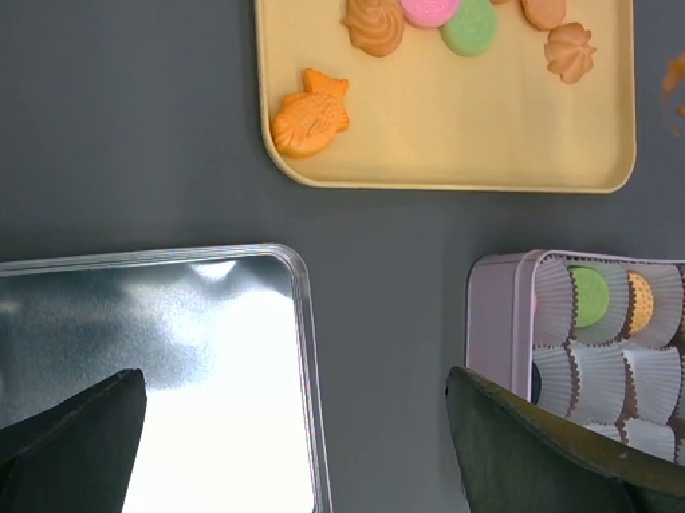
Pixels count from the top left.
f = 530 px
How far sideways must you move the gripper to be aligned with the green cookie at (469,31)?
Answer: right 11.6 centimetres
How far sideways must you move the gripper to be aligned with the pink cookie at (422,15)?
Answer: right 8.0 centimetres
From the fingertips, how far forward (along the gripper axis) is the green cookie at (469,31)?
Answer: 29.0 centimetres
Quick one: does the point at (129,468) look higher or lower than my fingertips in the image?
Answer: lower
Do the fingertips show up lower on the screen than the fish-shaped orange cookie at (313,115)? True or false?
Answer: true
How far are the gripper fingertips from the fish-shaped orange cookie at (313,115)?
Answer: 20.0 centimetres
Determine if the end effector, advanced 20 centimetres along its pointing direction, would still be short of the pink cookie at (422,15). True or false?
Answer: true
